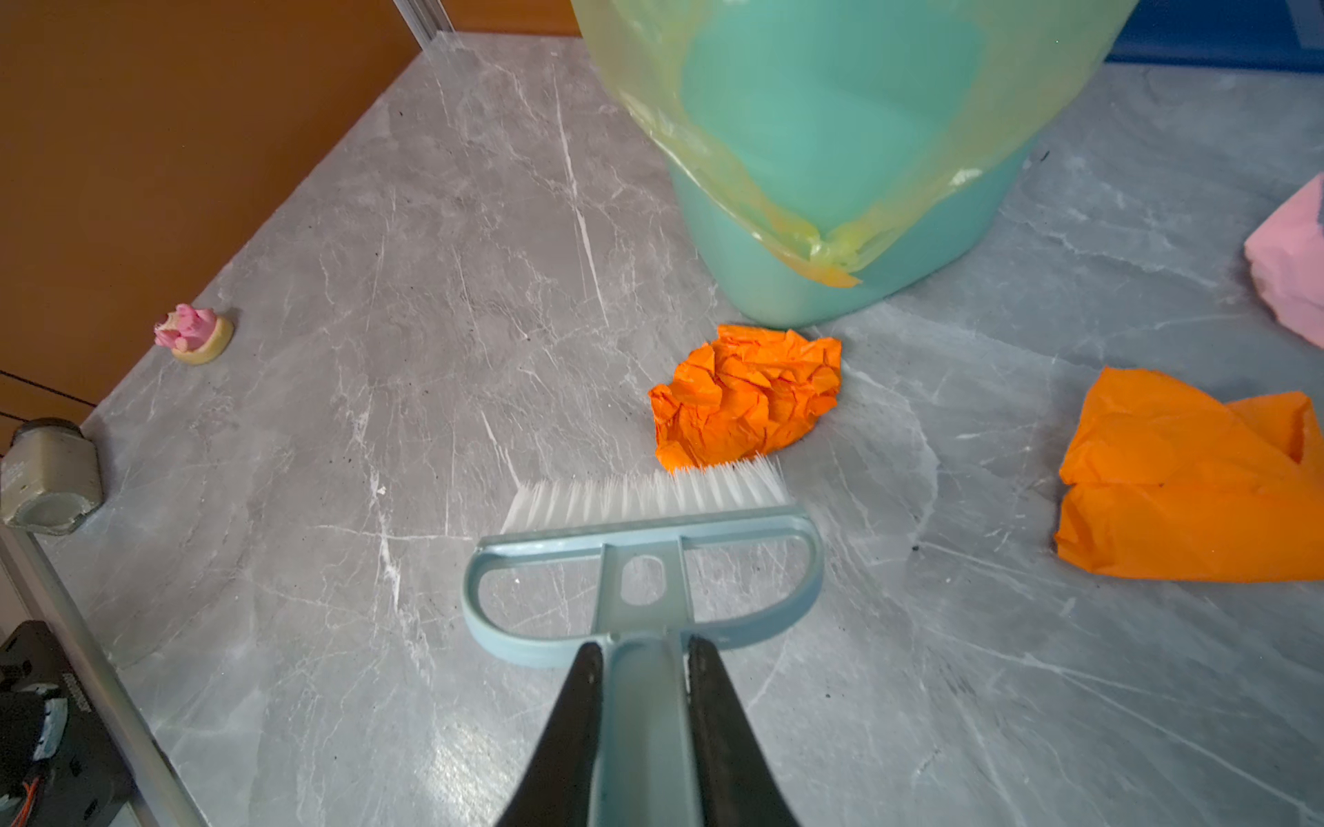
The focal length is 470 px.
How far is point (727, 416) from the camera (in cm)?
28.6
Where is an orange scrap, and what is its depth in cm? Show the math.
Location: (751, 391)
Opposite edges: (651, 406), (839, 374)
Size in pixels = sqrt((839 - 651)**2 + (406 - 374)**2) = 191 px
True size ~ 11.6 cm
Distance from the camera = focal length * true size / size in pixels = 470 * 11.6 / 191 = 28.5 cm
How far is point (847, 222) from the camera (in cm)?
20.8
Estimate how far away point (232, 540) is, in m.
0.37
